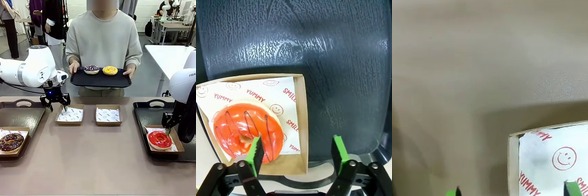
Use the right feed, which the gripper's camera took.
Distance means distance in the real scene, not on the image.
The direct distance between the point at column 397, row 42 and the point at column 468, row 118 works out to 6.8 cm.
The distance from the camera to the point at column 408, row 41 is 15.4 cm.
The point at column 563, row 10 lies at a distance from the point at column 410, row 81 of about 10.8 cm.
The camera sees the point at column 410, row 81 at a depth of 15.8 cm.
The camera is separated from the point at column 468, row 118 by 16.2 cm.
